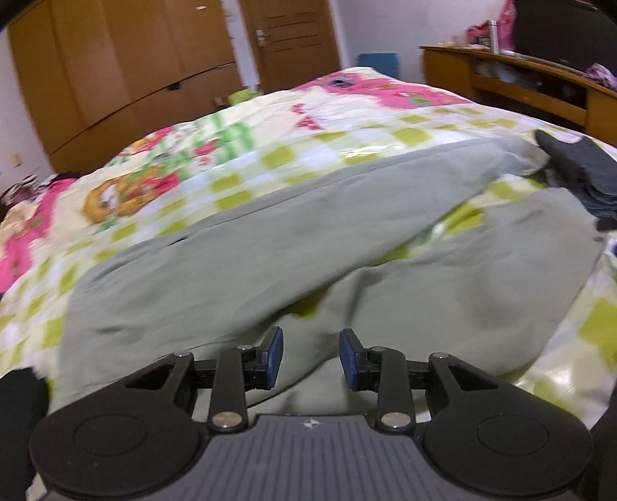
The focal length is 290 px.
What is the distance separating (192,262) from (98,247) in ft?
0.892

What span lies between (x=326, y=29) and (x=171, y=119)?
71.31 inches

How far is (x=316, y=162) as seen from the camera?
0.467 metres

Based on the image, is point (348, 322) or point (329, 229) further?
point (329, 229)

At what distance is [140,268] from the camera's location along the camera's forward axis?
0.317 m

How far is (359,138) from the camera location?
0.481 m

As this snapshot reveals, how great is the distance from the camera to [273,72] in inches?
89.92

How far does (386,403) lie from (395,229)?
24.3cm

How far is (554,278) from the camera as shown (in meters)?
0.193

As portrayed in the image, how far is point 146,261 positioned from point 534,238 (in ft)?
1.491

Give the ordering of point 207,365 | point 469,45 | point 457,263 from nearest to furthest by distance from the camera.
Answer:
point 207,365 < point 457,263 < point 469,45

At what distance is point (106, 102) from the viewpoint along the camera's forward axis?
1.424 metres

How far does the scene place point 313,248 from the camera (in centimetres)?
29.2

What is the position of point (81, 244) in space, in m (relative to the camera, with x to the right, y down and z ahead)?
(-0.458, -0.045, 0.440)

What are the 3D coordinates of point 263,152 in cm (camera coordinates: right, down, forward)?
(-9.2, -23.0, 53.8)

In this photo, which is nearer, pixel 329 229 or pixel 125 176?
pixel 329 229

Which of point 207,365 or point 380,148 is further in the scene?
point 380,148

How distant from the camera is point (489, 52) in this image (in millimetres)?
833

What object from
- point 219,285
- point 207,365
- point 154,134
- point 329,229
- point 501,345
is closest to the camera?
point 207,365

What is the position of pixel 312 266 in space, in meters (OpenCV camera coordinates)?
(0.003, 0.000, 0.270)

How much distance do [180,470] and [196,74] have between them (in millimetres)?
2289

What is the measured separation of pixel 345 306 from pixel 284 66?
9.384ft

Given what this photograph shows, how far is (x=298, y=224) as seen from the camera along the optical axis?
326 mm
